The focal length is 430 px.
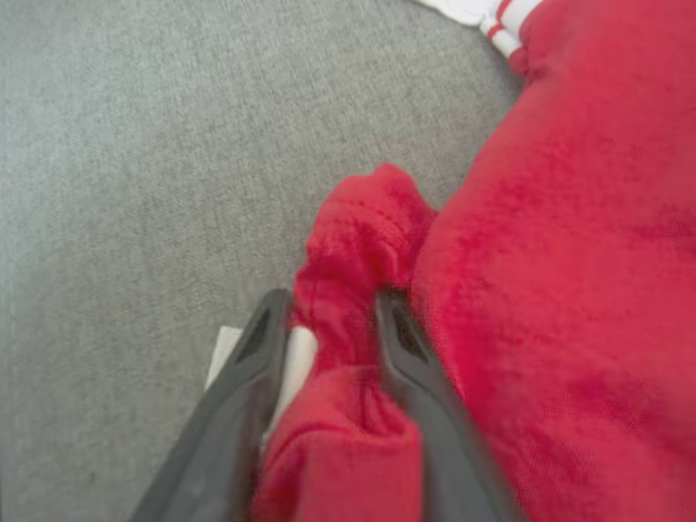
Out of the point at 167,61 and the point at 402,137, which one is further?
the point at 167,61

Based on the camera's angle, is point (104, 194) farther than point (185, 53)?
No

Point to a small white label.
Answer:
[221, 353]

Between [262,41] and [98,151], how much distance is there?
2.71 inches

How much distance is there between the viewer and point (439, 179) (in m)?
0.124

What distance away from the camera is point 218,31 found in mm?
161

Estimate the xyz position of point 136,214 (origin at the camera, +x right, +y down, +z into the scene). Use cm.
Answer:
(-6.6, -1.5, 13.4)

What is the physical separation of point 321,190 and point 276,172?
1.7 centimetres

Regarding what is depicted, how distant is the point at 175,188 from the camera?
5.39 inches

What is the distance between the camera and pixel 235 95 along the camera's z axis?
148 mm

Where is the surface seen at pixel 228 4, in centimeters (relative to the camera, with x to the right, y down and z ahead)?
(-4.6, -9.7, 16.6)

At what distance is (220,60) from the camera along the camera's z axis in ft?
0.508

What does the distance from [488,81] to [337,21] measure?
57 millimetres

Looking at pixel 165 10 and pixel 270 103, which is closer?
pixel 270 103

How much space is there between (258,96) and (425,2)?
0.216 feet

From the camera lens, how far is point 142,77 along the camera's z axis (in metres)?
0.158

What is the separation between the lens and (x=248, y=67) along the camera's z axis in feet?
0.496

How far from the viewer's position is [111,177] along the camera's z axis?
14.1 cm
